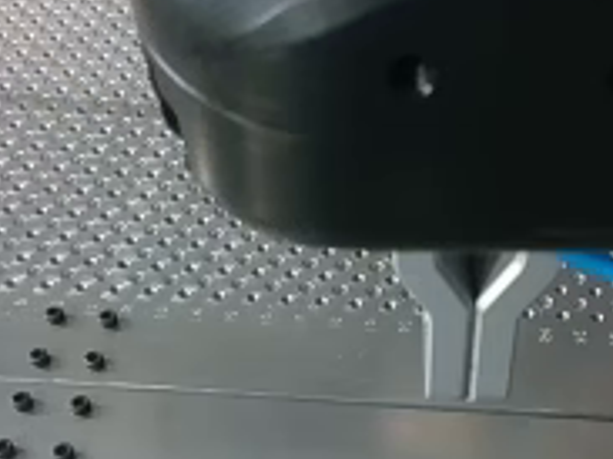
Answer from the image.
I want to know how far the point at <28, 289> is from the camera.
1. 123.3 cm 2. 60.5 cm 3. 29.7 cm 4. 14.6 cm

2

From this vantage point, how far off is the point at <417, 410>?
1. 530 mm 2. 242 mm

1

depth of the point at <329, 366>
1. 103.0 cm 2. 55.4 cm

2

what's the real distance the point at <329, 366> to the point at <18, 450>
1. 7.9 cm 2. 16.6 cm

2

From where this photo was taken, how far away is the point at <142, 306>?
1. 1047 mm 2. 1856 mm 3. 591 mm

3

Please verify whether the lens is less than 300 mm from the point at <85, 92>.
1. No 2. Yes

1

